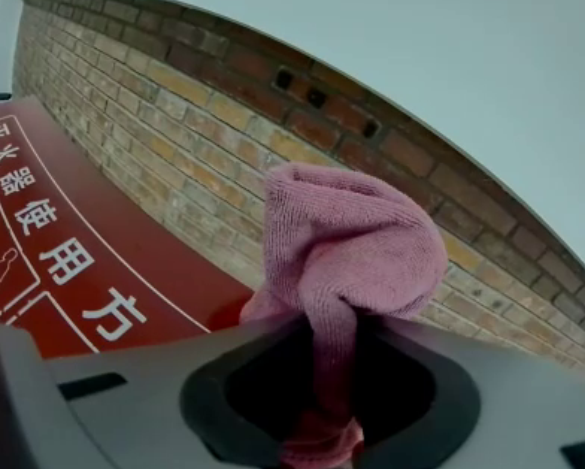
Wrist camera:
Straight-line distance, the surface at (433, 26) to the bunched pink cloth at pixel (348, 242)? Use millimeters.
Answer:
307 mm
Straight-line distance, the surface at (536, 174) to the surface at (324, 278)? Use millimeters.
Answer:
364 mm
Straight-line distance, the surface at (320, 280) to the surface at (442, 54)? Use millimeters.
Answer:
310 mm
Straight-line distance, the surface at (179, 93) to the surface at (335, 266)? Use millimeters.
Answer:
593 mm
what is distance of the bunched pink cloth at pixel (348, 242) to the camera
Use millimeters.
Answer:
93 mm
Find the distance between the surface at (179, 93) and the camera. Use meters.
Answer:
0.469 m
